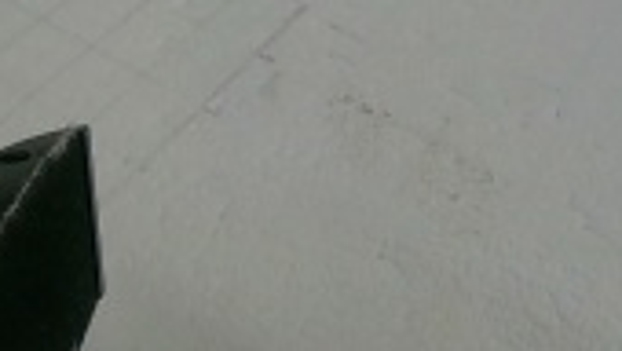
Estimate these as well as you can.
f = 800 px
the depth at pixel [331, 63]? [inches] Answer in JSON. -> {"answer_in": 8.5}
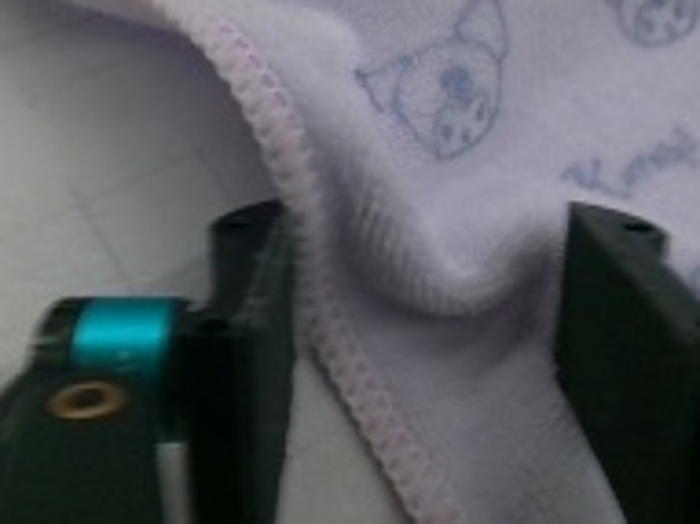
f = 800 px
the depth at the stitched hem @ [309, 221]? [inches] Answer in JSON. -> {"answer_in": 3.6}
